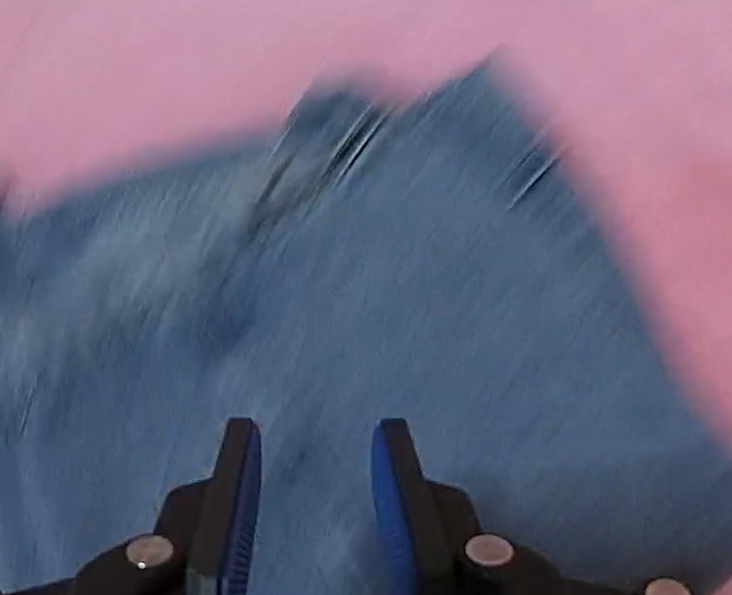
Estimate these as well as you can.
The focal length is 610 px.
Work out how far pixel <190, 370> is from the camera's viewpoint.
226 millimeters.
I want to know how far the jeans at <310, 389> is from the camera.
192 millimeters.
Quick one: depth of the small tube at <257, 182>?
Not in view.
